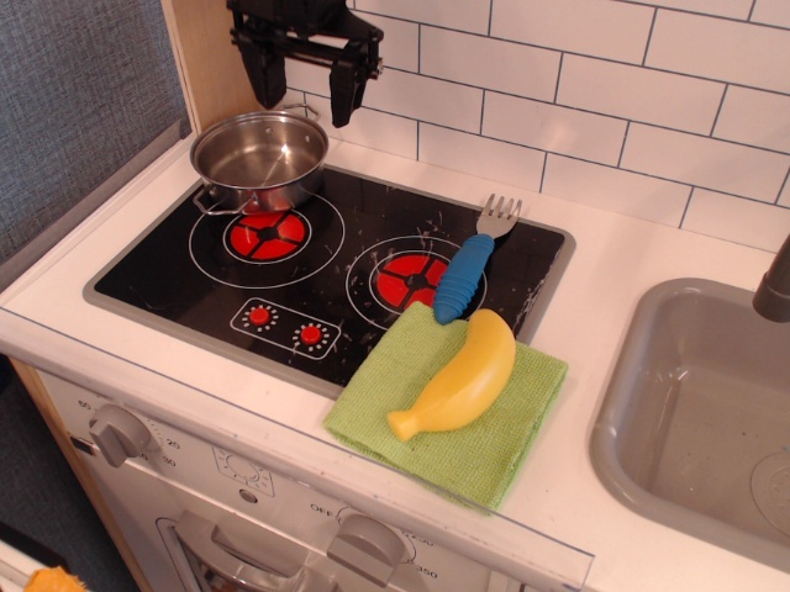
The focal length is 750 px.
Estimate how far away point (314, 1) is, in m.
0.432
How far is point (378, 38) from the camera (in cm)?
44.1
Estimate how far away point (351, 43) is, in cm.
45.6
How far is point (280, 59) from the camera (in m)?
0.497
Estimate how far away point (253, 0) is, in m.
0.466
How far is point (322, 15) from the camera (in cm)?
44.7
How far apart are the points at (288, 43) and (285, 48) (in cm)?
0.4
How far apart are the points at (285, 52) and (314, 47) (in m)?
0.020
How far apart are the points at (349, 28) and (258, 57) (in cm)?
6.5
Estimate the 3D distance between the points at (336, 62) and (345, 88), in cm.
1.6
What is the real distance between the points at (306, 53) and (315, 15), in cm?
3.2
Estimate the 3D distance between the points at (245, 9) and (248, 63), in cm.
3.3
